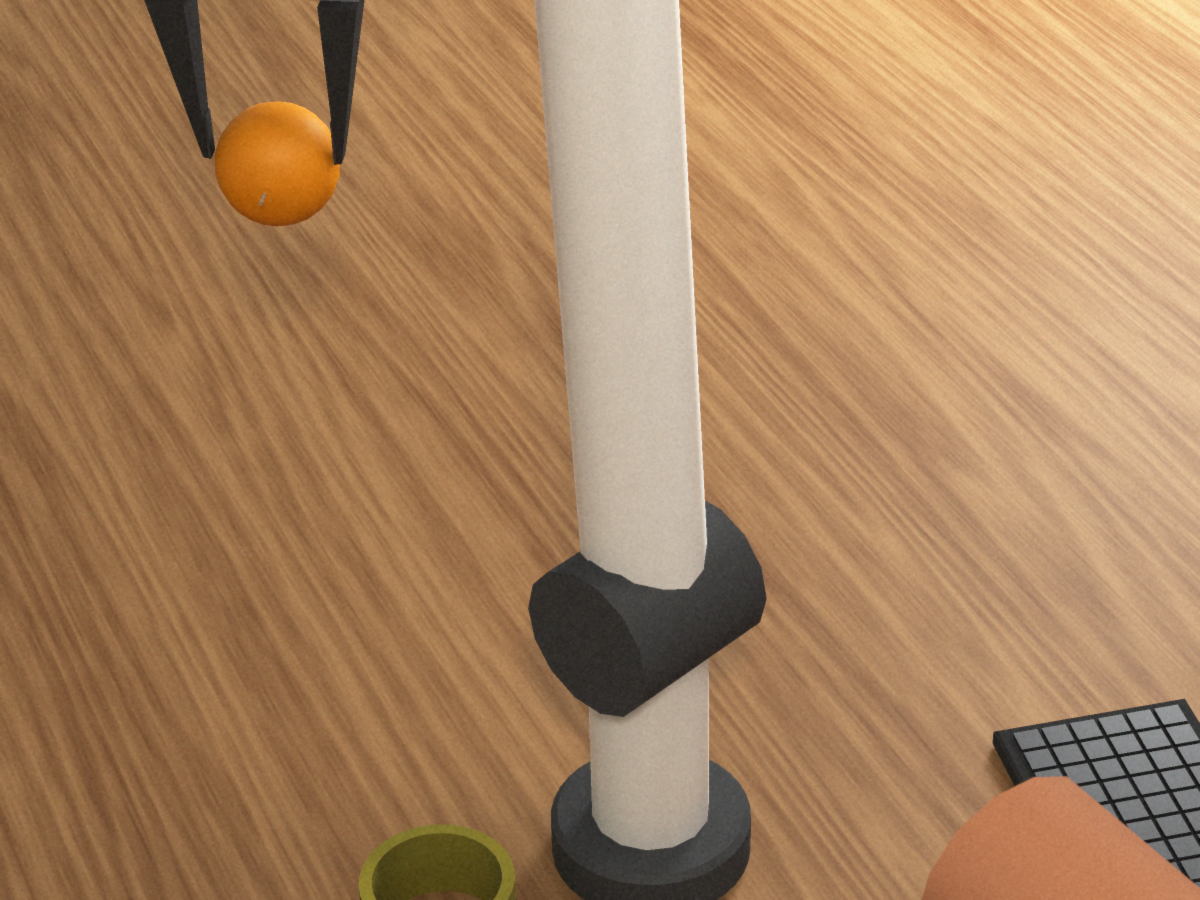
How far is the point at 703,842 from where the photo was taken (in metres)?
1.609

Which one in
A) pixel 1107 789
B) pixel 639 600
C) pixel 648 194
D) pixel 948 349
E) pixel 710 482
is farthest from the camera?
pixel 948 349

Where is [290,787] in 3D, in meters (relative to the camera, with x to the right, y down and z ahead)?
(-0.196, 0.214, 1.708)

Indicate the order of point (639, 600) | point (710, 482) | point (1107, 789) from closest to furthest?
point (639, 600) → point (1107, 789) → point (710, 482)

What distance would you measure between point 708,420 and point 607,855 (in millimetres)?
506

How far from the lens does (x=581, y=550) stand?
4.970 feet

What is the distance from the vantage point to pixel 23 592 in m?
1.876

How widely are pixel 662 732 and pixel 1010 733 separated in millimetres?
277

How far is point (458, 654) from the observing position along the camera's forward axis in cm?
181.1

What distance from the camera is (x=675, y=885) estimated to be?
62.57 inches

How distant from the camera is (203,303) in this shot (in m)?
2.177

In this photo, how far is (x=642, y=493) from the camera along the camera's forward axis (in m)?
1.458

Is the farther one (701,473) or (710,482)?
(710,482)

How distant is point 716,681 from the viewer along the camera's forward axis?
178.2 centimetres

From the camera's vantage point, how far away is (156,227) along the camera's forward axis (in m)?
2.276

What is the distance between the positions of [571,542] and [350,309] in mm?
360

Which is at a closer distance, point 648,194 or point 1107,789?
point 648,194

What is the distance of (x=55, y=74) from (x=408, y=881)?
1146 millimetres

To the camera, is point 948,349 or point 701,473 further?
point 948,349

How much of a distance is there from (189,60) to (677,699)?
46.7cm

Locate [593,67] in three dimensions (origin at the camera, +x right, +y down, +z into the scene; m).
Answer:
(-0.003, -0.187, 1.320)

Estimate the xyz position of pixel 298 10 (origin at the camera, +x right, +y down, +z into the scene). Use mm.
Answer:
(-291, -424, 2604)

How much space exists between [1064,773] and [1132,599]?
20.4cm
